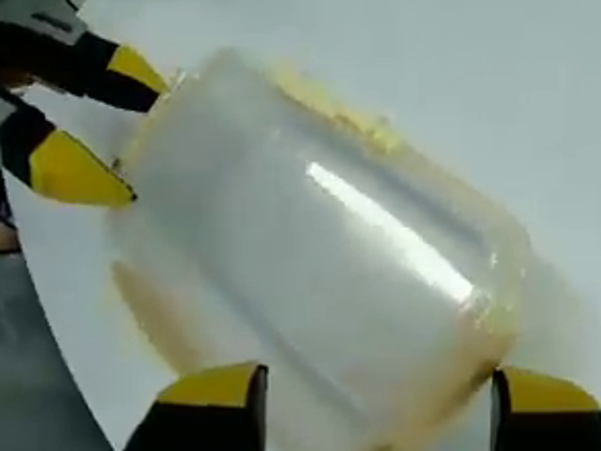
Which is closer: pixel (583, 48), pixel (130, 5)?
That's pixel (583, 48).

How far from the camera would you say pixel (534, 128) is (millimeters)? A rough figure will do.
Maybe 179 mm.

Estimate how far from the lens pixel (538, 150) is. Give it in millimeters. A rough figure will do.
176 mm from the camera.

